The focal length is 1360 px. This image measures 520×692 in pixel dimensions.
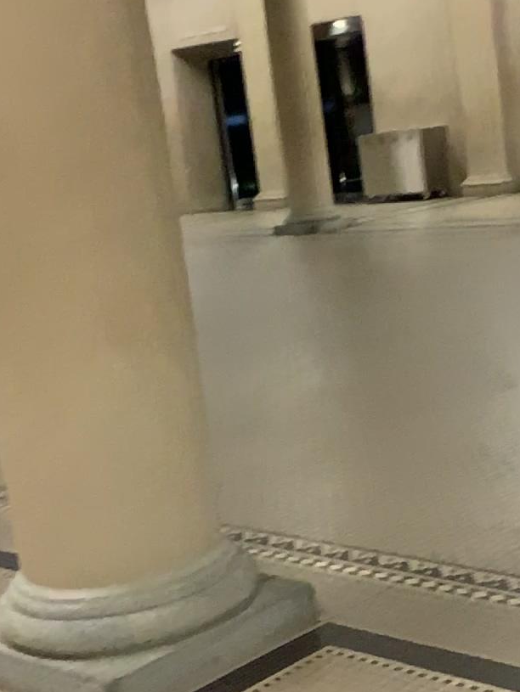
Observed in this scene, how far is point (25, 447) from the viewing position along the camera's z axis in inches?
137

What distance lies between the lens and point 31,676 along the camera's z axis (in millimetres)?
3541

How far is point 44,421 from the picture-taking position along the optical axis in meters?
3.43

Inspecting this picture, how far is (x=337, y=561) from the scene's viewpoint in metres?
4.22

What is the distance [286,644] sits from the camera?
3644 millimetres

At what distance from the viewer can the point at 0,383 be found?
3436mm

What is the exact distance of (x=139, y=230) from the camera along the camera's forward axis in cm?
339

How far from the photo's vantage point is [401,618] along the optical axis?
12.2 ft

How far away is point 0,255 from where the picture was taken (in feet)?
11.0
